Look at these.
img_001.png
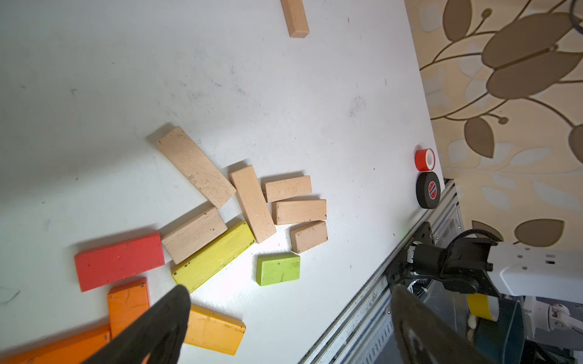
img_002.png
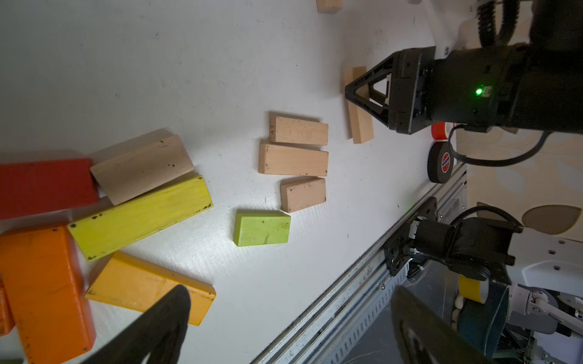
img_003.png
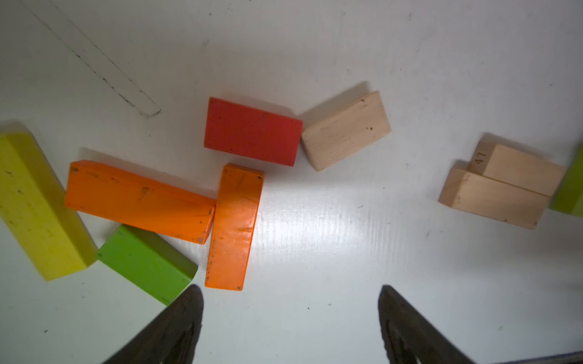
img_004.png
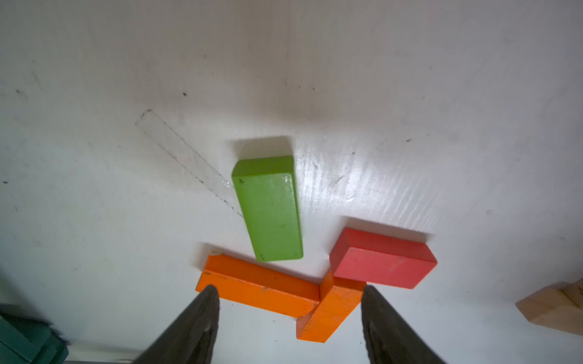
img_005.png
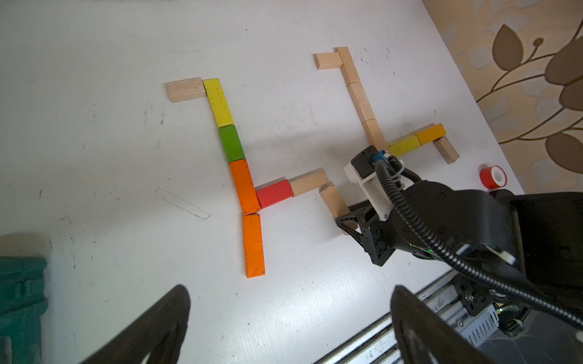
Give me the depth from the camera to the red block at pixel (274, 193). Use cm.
Seen from the camera, the red block at pixel (274, 193) lies at a depth of 34.8 centimeters.
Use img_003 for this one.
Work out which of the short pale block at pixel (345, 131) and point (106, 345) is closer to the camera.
Between point (106, 345) and the short pale block at pixel (345, 131), the nearer to the camera turns out to be the short pale block at pixel (345, 131).
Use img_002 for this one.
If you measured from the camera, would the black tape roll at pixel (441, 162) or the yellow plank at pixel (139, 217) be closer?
Checking the black tape roll at pixel (441, 162) against the yellow plank at pixel (139, 217), the one with less depth is the yellow plank.
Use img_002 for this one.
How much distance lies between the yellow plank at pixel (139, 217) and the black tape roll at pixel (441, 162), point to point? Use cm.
Straight-line distance, the yellow plank at pixel (139, 217) to the black tape roll at pixel (441, 162): 51.9 centimeters.
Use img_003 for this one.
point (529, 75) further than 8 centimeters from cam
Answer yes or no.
Yes
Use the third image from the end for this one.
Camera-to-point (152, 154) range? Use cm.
The camera sees point (152, 154) at a depth of 14.0 centimeters.
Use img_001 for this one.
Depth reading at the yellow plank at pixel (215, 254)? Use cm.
Relative to the camera, the yellow plank at pixel (215, 254) sits at a depth of 22.6 centimeters.
